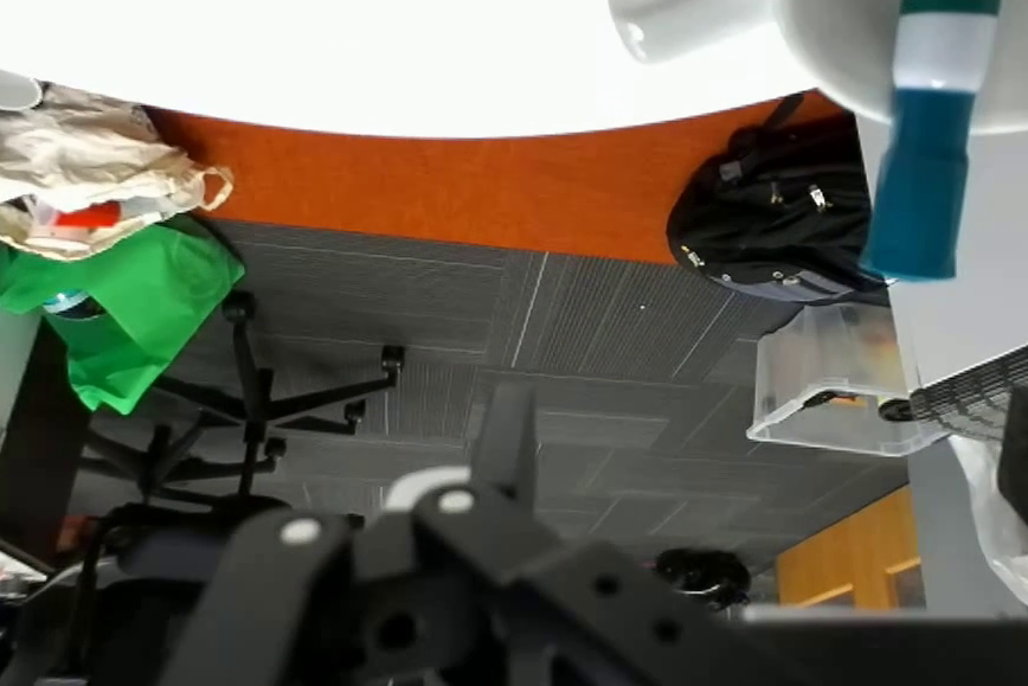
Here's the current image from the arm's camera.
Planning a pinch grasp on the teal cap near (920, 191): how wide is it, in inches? Somewhere near 0.6 in.
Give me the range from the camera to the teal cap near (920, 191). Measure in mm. 155 mm or so.
